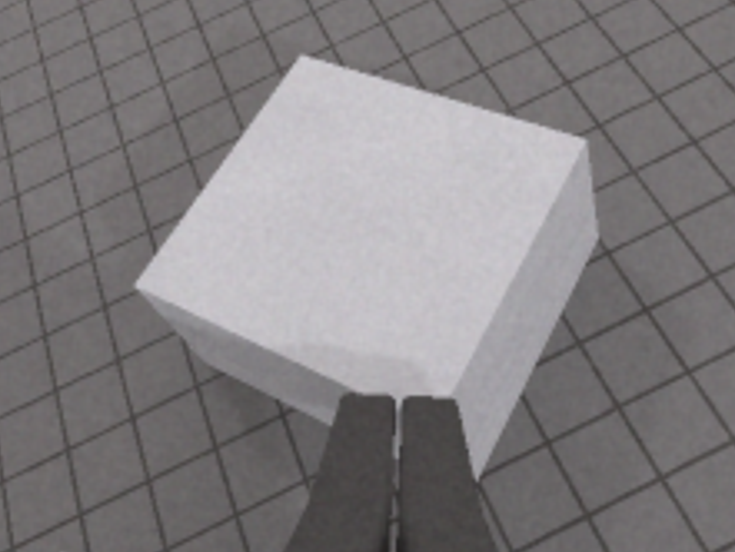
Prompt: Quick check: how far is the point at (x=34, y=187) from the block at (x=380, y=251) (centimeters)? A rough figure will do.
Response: About 10 centimeters, straight-line.

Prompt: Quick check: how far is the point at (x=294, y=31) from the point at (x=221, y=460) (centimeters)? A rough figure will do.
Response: About 9 centimeters, straight-line.

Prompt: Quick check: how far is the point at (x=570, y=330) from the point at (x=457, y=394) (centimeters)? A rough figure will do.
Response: About 4 centimeters, straight-line.

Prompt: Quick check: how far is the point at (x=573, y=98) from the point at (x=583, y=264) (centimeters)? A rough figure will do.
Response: About 4 centimeters, straight-line.

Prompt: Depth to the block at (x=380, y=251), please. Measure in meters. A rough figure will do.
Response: I'd say 0.14 meters.

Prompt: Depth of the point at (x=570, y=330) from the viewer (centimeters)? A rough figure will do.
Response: The camera is 16 centimeters from the point at (x=570, y=330).

